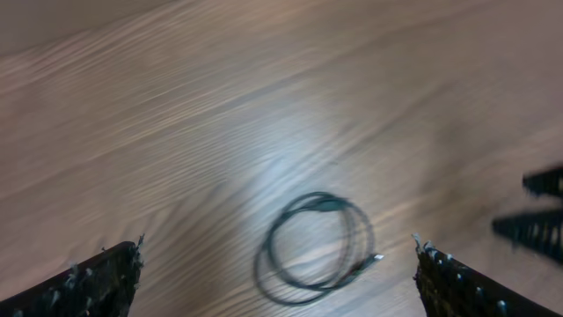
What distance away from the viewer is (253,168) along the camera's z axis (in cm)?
35.7

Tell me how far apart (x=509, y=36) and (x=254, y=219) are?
1.539 feet

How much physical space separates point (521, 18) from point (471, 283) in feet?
1.807

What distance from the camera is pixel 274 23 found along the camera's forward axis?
39.8 centimetres

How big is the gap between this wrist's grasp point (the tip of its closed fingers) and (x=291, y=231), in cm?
25.8

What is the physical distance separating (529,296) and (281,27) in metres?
0.479

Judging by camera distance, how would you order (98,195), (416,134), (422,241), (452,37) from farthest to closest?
(452,37) > (416,134) > (422,241) > (98,195)

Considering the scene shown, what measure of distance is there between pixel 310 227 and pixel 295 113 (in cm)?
14.7

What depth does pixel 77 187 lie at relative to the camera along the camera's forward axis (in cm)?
33.3

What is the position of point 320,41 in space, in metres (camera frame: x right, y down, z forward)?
(0.053, -0.164, 0.399)

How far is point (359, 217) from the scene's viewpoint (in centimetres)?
35.8

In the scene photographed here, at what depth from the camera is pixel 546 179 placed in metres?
0.272

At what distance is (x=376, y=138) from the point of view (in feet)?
1.246

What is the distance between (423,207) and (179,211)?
0.307 meters

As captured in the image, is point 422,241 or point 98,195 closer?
point 98,195

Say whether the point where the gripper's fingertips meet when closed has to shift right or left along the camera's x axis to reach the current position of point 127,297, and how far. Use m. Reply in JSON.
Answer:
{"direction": "left", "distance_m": 0.048}

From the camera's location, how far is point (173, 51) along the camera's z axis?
376mm

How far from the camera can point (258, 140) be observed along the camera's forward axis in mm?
364

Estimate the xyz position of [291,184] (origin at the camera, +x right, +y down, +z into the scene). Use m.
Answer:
(0.011, 0.032, 0.358)

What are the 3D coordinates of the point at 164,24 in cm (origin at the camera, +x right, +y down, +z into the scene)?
(-15.9, -18.1, 38.2)

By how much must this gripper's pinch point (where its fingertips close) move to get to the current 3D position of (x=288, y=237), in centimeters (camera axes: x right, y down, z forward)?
(0.9, 6.1, 25.0)

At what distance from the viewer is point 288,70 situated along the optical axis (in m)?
0.386

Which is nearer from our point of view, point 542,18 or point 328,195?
point 328,195

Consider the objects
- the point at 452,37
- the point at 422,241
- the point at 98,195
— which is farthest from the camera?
the point at 452,37

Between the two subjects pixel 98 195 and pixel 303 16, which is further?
pixel 303 16

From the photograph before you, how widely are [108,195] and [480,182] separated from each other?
475mm

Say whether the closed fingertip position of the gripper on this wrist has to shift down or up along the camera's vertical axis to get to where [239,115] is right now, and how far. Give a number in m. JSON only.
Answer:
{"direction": "up", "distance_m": 0.089}
